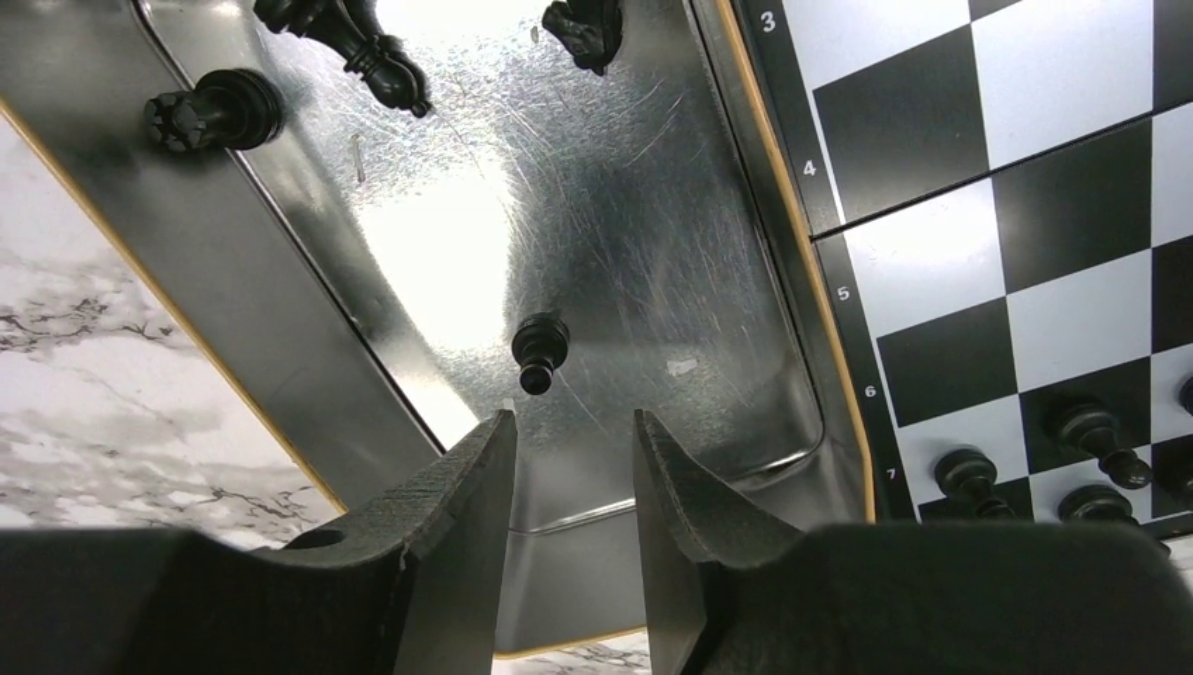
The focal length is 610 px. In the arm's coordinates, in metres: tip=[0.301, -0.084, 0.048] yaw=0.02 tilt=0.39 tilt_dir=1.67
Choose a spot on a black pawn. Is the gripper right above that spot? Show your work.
Black pawn: pixel (967, 474)
Where the gripper would land: (579, 358)
Error right in the image ~ 0.110 m
Error up in the image ~ -0.025 m
Image right, in the arm's axes = (cos(yaw), sin(yaw)) = (cos(0.02), sin(0.02)) = (1.000, 0.020)
Image up, in the arm's axes = (-sin(yaw), cos(yaw)) = (-0.020, 1.000)
Move = error right * image right + error up * image up = 0.110 * (1.000, 0.020) + (-0.025) * (-0.020, 1.000) = (0.111, -0.023) m
Goal = tip + move = (0.301, -0.084) + (0.111, -0.023) = (0.412, -0.107) m
Distance to move = sqrt(0.111**2 + (-0.023)**2) = 0.113 m
Lined up (within 0.02 m)? 0.113 >= 0.02, so no
